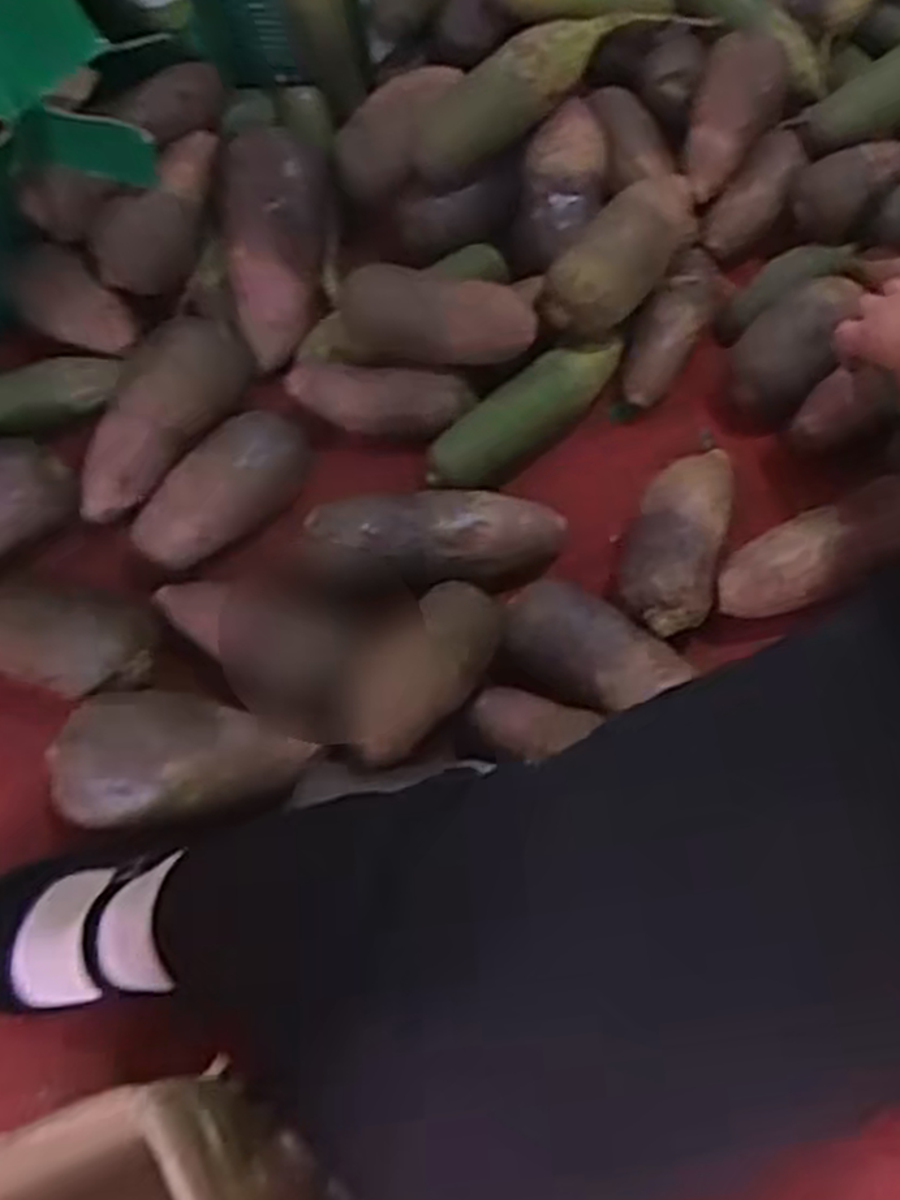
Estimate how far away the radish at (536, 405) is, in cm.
75.8
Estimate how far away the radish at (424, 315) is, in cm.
73.4
